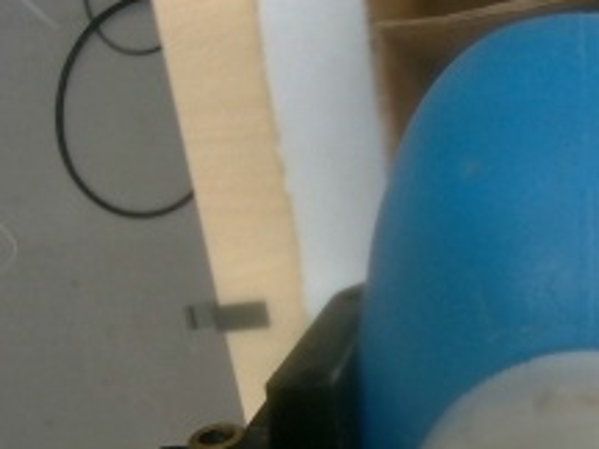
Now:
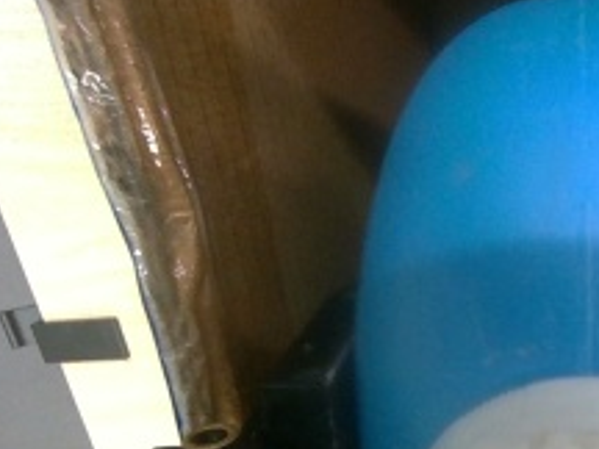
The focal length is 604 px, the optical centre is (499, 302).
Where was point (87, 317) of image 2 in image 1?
[246, 301]
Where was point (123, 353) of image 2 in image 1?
[266, 324]
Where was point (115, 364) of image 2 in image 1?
[260, 332]
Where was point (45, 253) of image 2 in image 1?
[226, 262]
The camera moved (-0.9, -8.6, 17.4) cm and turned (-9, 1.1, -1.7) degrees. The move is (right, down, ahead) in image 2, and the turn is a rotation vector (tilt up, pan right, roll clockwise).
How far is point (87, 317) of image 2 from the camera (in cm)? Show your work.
Same point in image 1: (246, 301)
Lens distortion: small
With the camera's turn undone = (246, 301) rotated by (9, -1.1, 1.7) degrees = (230, 197)
Shift in x = 230 - 87 = 143 px
Pixels from centre = 230 - 499 = -269 px
Depth = (focal length * move right - pixels from centre * move ahead) / shift = (604 * (-0.9) - (-269) * 17.4) / 143 = (-543.6 - (-4680.6)) / 143 = 4137 / 143 = 28.9 cm
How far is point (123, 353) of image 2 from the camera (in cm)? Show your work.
Same point in image 1: (266, 324)
Lens distortion: small
With the camera's turn undone = (266, 324) rotated by (9, -1.1, 1.7) degrees = (252, 221)
Shift in y = 221 - 353 = -132 px
Pixels from centre = 221 - 302 = -81 px
Depth = (focal length * move down - pixels from centre * move ahead) / shift = (604 * (-8.6) - (-81) * 17.4) / (-132) = (-5194.4 - (-1409.4)) / (-132) = -3785 / (-132) = 28.7 cm
